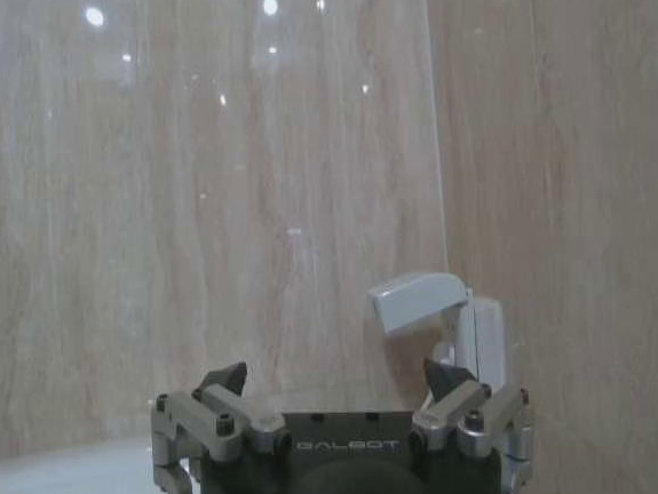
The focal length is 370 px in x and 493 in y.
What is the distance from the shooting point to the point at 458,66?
0.537 m

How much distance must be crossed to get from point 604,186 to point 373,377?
14.83 inches

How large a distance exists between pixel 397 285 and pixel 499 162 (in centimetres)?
16.3

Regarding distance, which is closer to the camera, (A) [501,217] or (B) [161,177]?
(A) [501,217]

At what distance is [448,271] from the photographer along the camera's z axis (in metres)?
0.604

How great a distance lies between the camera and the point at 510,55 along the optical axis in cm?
40.9

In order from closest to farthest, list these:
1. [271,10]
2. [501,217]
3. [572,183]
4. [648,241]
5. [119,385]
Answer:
1. [648,241]
2. [572,183]
3. [501,217]
4. [119,385]
5. [271,10]

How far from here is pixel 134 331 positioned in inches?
21.87

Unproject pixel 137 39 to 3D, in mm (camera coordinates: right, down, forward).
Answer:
(-320, -261, 612)

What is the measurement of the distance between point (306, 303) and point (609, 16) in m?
0.438

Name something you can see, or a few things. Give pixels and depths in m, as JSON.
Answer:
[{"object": "white wall box", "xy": [417, 299], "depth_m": 0.452}]

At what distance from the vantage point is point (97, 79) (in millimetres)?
598

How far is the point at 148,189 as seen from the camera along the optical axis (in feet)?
1.904

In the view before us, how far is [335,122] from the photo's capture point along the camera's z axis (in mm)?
620

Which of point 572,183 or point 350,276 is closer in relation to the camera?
point 572,183

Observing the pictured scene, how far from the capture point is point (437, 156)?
623mm

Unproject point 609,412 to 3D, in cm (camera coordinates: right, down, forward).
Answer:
(22.8, 10.1, 29.7)

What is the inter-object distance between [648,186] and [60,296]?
2.319ft
